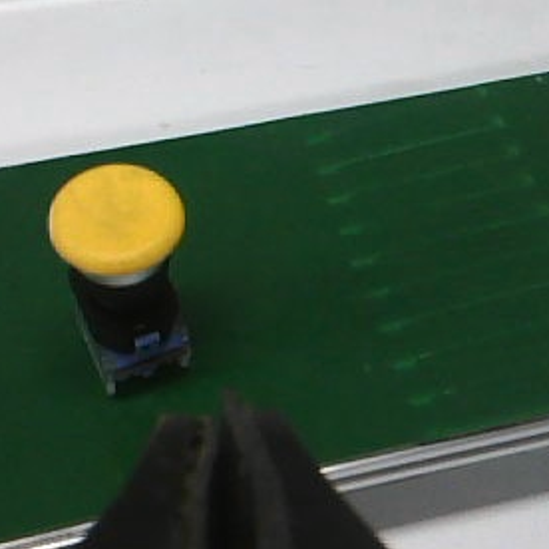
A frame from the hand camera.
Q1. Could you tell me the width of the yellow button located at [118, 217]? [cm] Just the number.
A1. 3.7

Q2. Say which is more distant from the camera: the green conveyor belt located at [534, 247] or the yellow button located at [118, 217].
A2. green conveyor belt

